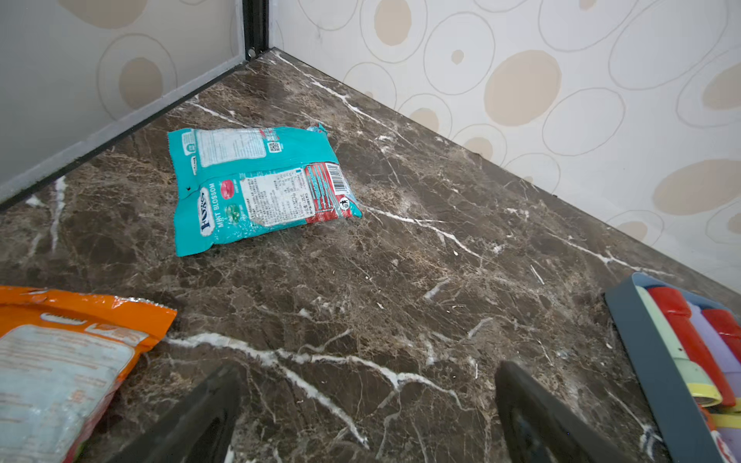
Would a depth camera at this viewpoint give the orange snack packet at (75, 340) a greater depth reading than the teal packet at (261, 180)?
a: yes
b: no
b
If this photo were mirrored by mistake, on which side of the teal packet at (261, 180) would the orange snack packet at (75, 340) appear, left or right?
a: right
b: left
a
Cropping in from just one edge, from which edge, bottom or top, would the teal packet at (261, 180) survive longer than the orange snack packet at (75, 340)?
a: bottom
b: top
a
Scanning the photo from its right edge to its left, does the centre come after or before the orange snack packet at (75, 340)?
a: after
b: before
b
